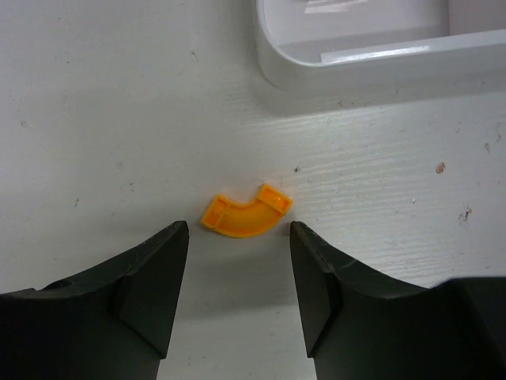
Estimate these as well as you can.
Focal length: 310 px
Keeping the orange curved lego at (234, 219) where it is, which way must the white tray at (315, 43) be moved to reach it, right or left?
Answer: Left
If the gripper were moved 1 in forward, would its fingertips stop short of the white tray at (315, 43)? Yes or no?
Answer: Yes
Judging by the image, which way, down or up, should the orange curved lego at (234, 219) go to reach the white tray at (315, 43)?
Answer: Up
